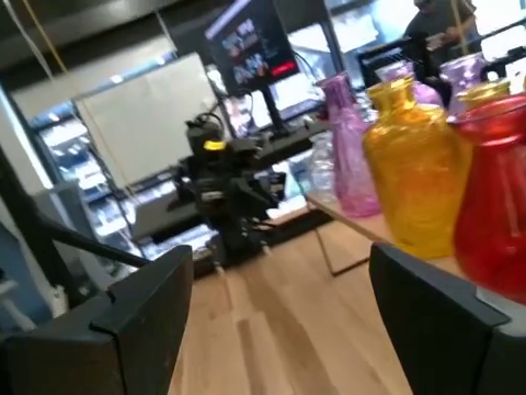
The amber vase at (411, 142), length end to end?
12.7 cm
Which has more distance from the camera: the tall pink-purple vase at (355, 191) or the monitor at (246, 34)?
The monitor
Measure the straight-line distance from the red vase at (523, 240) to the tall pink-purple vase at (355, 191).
19.6 cm
